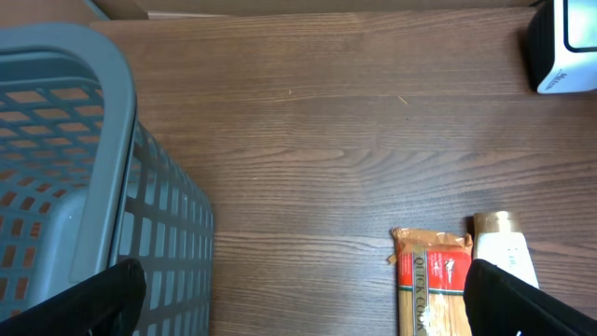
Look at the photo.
the grey basket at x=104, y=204 offset from gripper (L/R): 10 cm left
camera-to-grey basket distance: 15 cm
